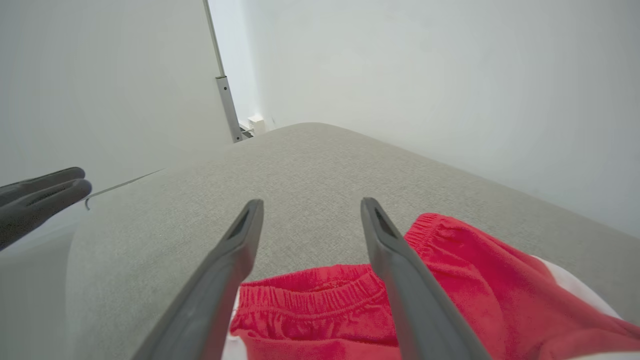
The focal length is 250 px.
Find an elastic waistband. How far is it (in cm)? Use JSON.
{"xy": [316, 291], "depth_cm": 17.5}
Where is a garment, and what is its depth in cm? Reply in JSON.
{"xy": [314, 313], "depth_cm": 16.5}
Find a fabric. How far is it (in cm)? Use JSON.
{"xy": [310, 166], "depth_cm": 37.6}
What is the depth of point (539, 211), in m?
0.245
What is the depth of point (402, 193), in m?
0.290
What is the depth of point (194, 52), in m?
0.865
